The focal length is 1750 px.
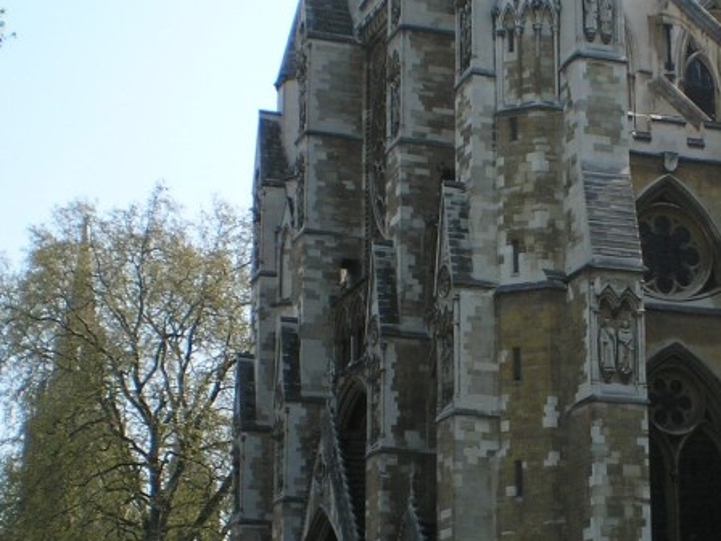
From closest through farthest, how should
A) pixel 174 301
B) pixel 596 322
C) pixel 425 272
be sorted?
pixel 596 322 < pixel 425 272 < pixel 174 301

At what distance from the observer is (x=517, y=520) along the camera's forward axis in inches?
1163

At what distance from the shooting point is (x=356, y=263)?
1553 inches

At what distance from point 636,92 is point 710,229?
5.06 meters

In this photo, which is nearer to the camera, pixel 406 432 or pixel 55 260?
pixel 406 432

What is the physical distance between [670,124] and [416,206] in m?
5.65

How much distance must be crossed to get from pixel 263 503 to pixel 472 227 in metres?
13.0

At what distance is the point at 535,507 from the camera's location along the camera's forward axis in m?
29.4

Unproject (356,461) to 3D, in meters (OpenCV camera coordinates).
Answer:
(-0.08, 4.04, 37.21)

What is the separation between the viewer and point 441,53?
3559cm

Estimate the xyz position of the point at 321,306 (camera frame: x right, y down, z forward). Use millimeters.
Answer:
(-868, 808, 39335)

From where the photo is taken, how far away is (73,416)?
42313mm

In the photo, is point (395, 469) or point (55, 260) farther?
point (55, 260)

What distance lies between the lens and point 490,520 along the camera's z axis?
98.7ft

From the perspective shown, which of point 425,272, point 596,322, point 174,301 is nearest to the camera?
point 596,322

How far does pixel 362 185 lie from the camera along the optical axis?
39930mm

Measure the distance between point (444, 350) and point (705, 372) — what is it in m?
4.72

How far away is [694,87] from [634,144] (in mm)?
6853

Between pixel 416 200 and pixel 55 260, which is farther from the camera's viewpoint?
pixel 55 260

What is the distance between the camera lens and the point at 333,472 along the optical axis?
36160 millimetres

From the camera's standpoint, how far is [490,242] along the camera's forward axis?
31369 millimetres

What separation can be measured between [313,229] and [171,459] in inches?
315

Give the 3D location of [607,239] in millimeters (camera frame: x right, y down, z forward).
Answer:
(4162, -533, 29348)
